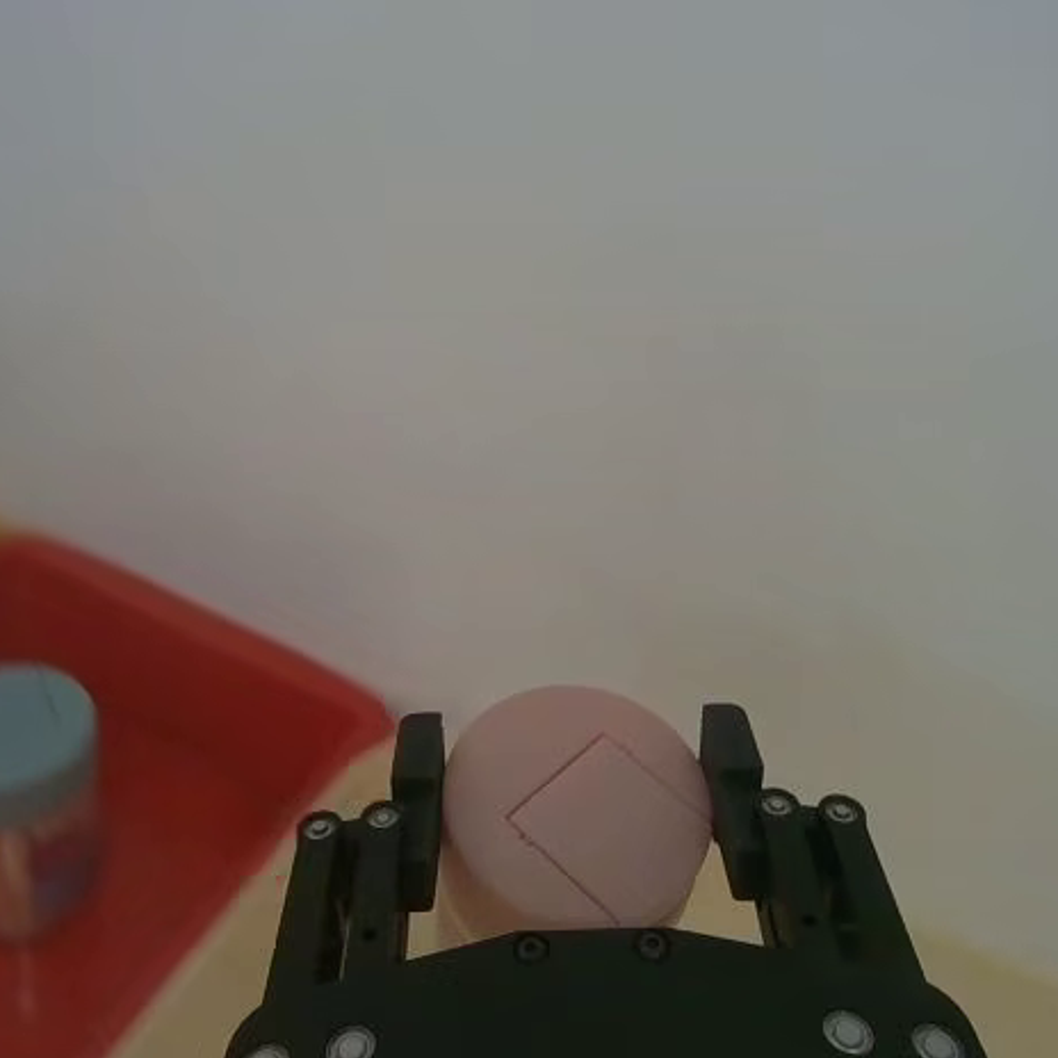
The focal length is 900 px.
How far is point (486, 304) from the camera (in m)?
0.260
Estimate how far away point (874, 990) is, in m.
0.102
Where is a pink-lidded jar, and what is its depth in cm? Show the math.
Pixel: (566, 824)
Endpoints: (446, 815), (708, 800)
Apparent size = √((708 − 446)² + (815 − 800)²) = 262 px
Actual size ≈ 4.4 cm
Depth = focal length × actual size / apparent size = 900 × 4.4 / 262 = 15.1 cm
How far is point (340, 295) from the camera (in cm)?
27.6
